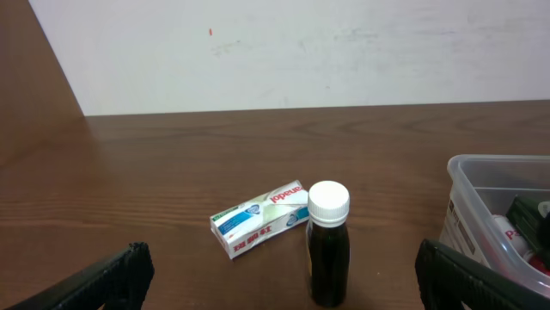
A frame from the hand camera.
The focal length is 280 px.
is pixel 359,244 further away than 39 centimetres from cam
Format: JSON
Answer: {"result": false}
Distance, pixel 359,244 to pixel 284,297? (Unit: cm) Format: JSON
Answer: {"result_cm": 9.8}
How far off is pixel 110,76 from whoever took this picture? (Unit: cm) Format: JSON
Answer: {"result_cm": 62.7}
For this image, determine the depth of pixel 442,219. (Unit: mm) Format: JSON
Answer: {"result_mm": 315}
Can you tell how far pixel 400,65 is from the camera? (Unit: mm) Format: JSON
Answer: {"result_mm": 549}
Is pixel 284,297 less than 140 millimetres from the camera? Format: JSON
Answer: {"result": false}
